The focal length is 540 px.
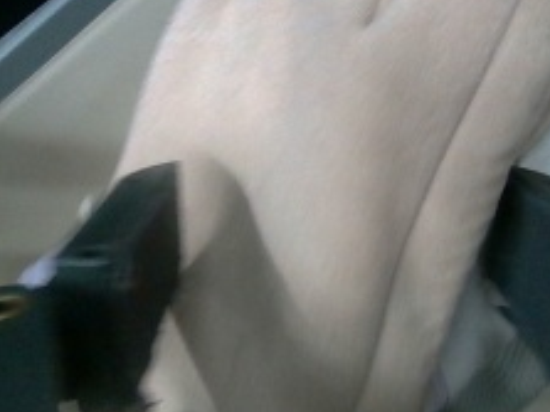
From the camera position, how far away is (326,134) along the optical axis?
0.296ft

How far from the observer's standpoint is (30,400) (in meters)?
0.054

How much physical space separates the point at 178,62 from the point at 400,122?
4.4 centimetres

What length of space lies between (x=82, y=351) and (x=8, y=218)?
0.461 feet

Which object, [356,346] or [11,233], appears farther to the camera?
[11,233]

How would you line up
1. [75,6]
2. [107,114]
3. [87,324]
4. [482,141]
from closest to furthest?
[87,324], [482,141], [75,6], [107,114]

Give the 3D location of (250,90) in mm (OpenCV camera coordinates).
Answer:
(-4, -21, 95)

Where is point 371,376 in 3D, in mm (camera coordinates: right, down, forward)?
(16, 27, 87)

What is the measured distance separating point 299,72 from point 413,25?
21mm

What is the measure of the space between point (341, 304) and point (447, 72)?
0.138 feet

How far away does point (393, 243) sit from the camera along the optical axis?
0.291ft

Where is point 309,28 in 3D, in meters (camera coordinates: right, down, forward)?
(0.006, -0.032, 0.094)

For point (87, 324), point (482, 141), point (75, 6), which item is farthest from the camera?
point (75, 6)

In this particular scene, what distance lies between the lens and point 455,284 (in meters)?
0.088

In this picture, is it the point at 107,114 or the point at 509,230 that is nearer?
the point at 509,230

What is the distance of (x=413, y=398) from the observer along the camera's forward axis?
0.087 metres

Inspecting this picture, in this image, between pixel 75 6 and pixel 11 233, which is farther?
pixel 11 233

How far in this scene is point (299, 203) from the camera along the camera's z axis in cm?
9.1

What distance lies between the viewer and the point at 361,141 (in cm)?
8.9

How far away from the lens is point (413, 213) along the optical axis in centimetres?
8.9

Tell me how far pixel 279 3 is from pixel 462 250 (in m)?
0.054

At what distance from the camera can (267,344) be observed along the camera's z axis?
8.6cm

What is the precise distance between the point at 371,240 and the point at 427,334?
18mm
